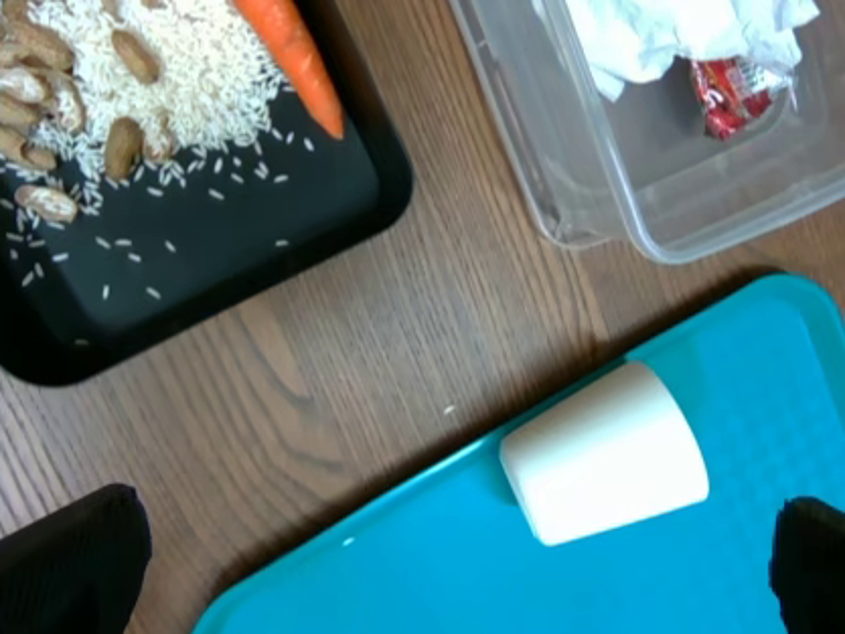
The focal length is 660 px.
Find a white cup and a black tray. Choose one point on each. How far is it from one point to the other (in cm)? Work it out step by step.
White cup: at (604, 454), depth ≈ 31.9 cm
Black tray: at (116, 308), depth ≈ 30.5 cm
Difference across the image ≈ 24.1 cm
Depth difference = 31.9 - 30.5 = 1.4 cm
Distance = √(difference across the image² + depth difference²) = √(24.1² + 1.4²) = 24.1 cm
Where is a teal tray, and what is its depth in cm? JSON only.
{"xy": [744, 592], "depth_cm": 41.7}
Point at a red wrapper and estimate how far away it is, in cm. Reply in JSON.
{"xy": [738, 96], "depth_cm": 34.3}
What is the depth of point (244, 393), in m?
0.327
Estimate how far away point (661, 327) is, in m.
0.382
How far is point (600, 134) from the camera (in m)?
0.259
